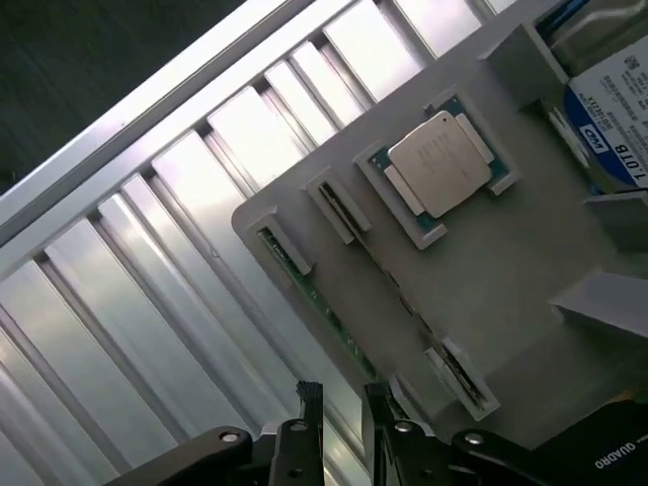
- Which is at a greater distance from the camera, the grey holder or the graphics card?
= grey holder
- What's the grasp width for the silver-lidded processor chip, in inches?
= 1.5
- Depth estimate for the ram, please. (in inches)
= 8.0
